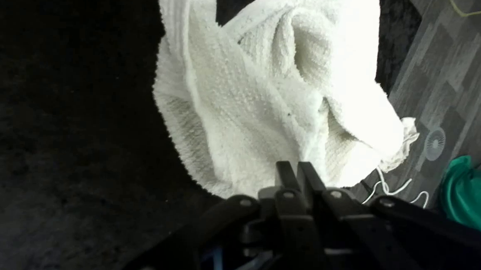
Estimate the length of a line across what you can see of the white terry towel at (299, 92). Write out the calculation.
Real size ≈ 18.2 cm
Endpoints: (153, 92), (384, 92)
Size in the image = 384 - 153 = 231 px
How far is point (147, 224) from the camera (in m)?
0.235
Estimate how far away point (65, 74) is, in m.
0.192
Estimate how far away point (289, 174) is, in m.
0.150
